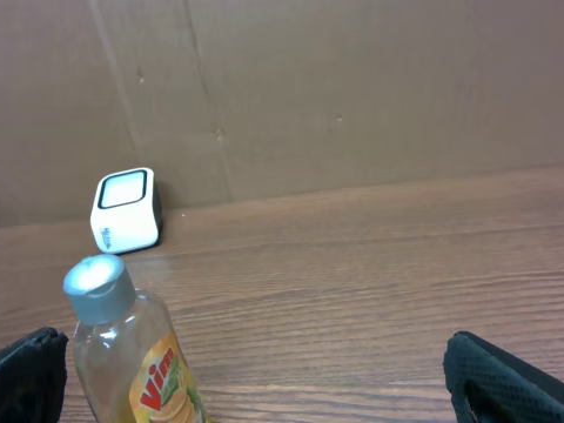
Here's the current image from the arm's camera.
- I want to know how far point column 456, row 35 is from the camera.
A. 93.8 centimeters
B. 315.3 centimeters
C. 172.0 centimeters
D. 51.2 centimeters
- D.
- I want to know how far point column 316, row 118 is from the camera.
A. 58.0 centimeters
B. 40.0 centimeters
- A.
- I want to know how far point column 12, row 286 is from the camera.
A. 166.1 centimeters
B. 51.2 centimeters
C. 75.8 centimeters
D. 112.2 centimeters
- B.
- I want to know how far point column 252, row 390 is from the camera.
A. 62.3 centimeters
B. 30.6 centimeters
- B.
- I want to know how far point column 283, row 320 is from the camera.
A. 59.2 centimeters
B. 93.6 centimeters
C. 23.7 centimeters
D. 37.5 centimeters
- D.
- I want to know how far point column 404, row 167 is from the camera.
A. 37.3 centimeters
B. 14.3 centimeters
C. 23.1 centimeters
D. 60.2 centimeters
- D.
